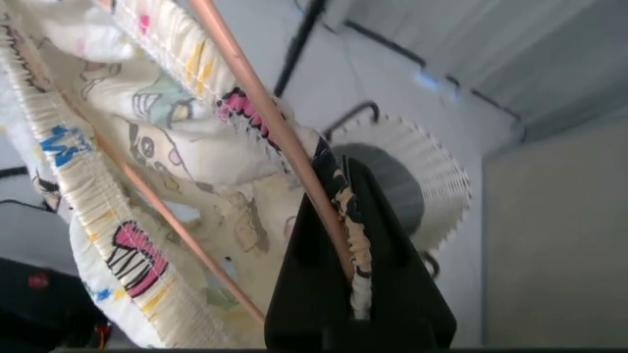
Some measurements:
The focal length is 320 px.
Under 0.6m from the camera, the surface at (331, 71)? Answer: No
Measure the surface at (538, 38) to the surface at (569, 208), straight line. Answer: 0.64m
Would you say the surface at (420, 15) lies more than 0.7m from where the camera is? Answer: Yes
